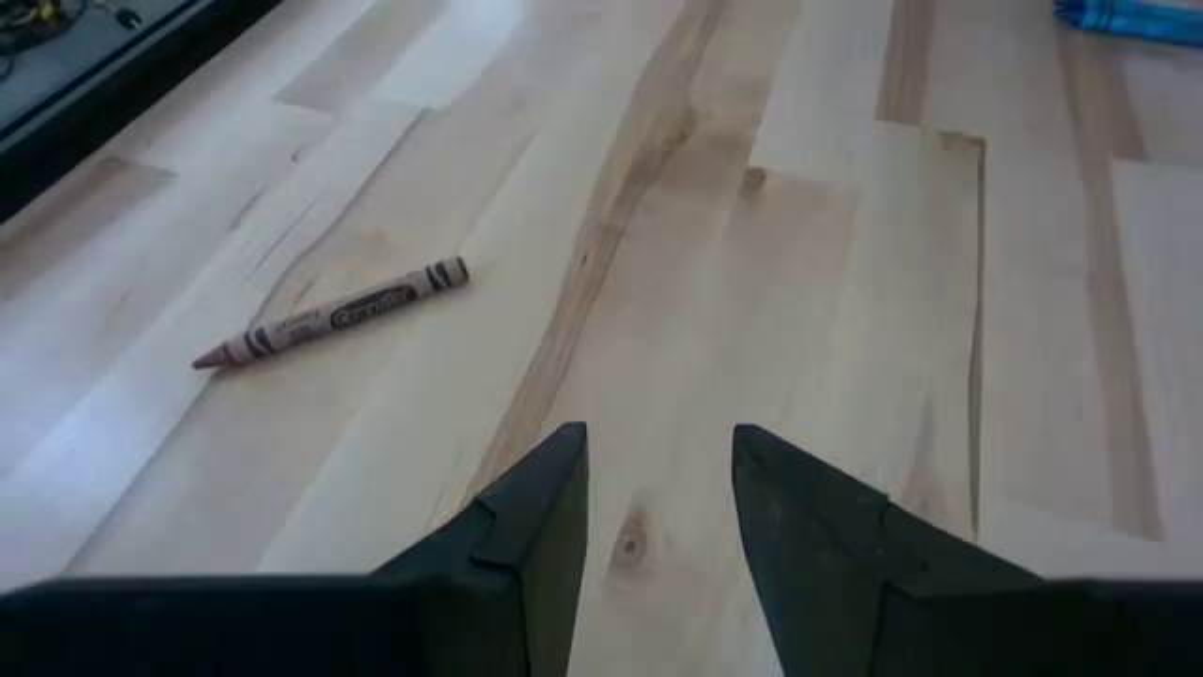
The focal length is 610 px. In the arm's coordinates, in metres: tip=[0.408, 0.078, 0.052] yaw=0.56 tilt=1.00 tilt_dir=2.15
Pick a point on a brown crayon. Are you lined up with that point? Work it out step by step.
Brown crayon: at (273, 337)
Spot straight below the gripper: (656, 557)
Gap right in the picture ~ -0.120 m
Gap up in the picture ~ 0.070 m
Picture right, in the arm's axes = (cos(yaw), sin(yaw)) = (cos(0.56), sin(0.56)) = (0.847, 0.531)
Picture up, in the arm's axes = (-sin(yaw), cos(yaw)) = (-0.531, 0.847)
Move = gap right * picture right + gap up * picture up = -0.120 * (0.847, 0.531) + 0.070 * (-0.531, 0.847) = (-0.139, -0.004) m
Goal = tip + move = (0.408, 0.078) + (-0.139, -0.004) = (0.269, 0.074) m
Distance to move = sqrt((-0.139)**2 + (-0.004)**2) = 0.139 m
Lined up (within 0.02 m)? 0.139 >= 0.02, so no
